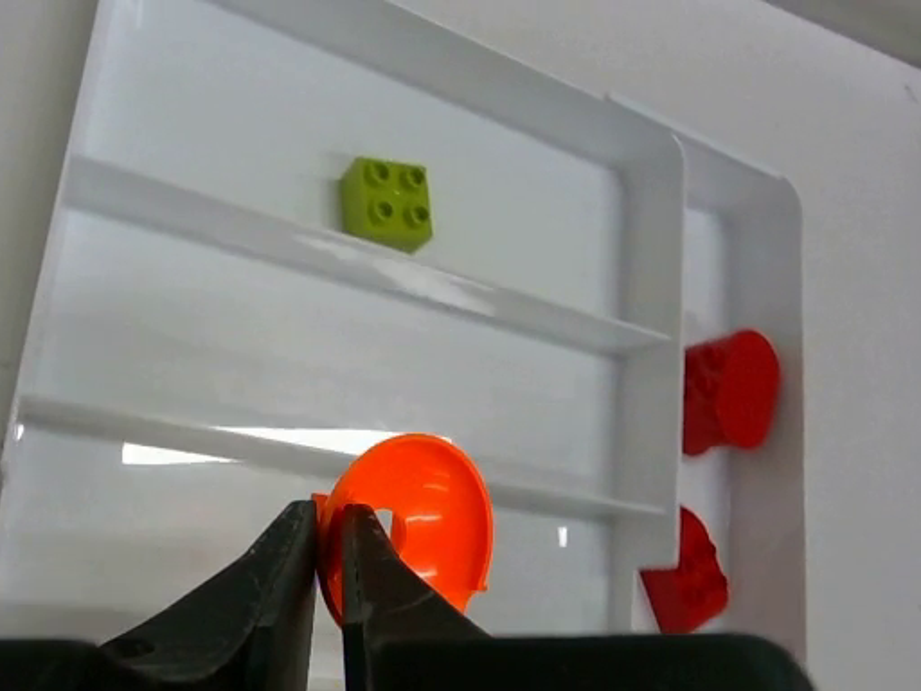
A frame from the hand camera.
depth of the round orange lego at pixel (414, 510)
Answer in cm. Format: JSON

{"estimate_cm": 16.1}

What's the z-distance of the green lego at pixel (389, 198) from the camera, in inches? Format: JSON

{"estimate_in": 11.1}

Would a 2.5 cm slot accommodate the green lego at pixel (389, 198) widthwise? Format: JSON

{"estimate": false}

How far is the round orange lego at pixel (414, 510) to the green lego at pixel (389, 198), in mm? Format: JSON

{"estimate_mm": 165}

